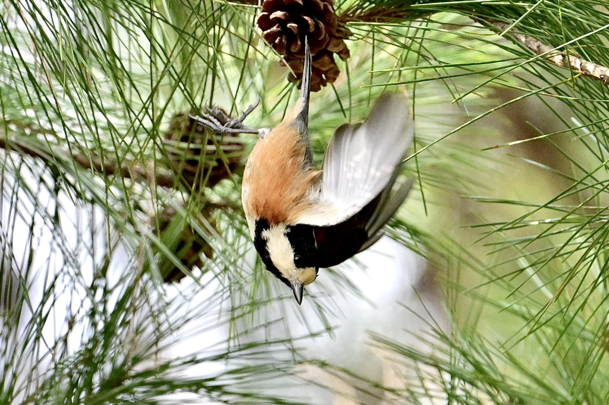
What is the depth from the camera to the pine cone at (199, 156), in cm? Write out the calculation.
Opposite edges: (164, 133), (239, 167)
Physical size across the line of sight ~ 4.1 cm
Size in pixels = sqrt((239 - 164)**2 + (167 - 133)**2) = 82 px
Focal length ~ 8250 px
Depth = focal length * physical size / size in pixels = 8250 * 4.1 / 82 = 412.5 cm
